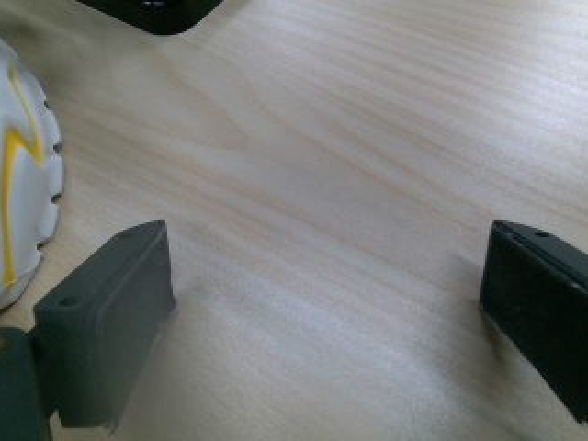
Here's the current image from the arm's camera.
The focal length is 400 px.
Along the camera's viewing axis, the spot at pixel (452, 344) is 3.8 inches out.
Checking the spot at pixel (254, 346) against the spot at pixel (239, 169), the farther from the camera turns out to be the spot at pixel (239, 169).
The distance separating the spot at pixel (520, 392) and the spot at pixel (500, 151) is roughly 2.8 inches.
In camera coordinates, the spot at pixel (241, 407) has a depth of 3.6 inches.
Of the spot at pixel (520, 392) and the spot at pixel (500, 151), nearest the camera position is the spot at pixel (520, 392).
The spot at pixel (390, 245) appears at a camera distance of 4.3 inches.
